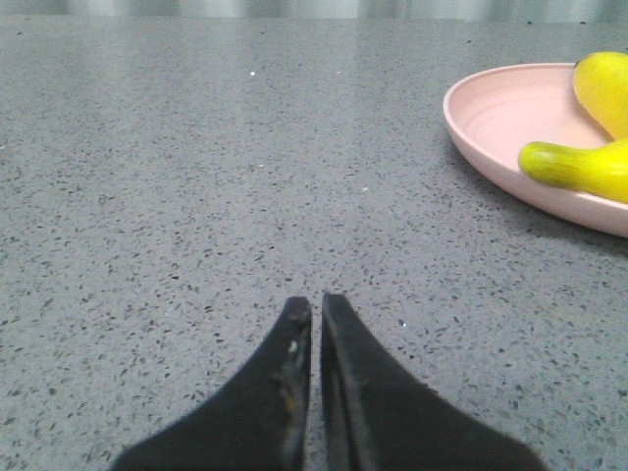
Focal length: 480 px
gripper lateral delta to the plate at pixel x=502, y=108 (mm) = 131 right
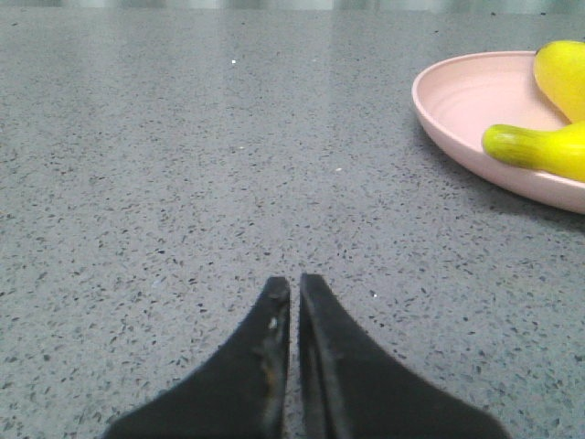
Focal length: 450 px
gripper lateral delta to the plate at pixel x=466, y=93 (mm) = 129 right
